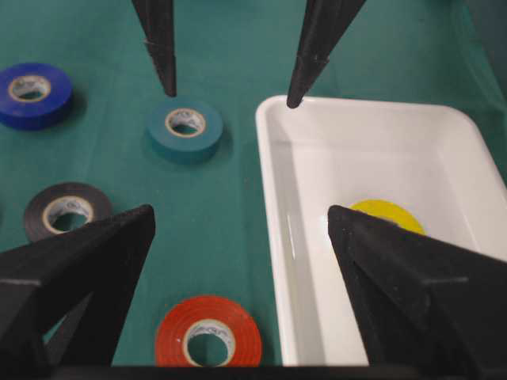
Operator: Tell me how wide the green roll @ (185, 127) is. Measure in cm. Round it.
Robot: ~6 cm.
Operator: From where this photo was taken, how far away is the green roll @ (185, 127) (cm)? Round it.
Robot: ~49 cm.
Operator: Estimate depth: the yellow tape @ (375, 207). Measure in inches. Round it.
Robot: ~17 in.
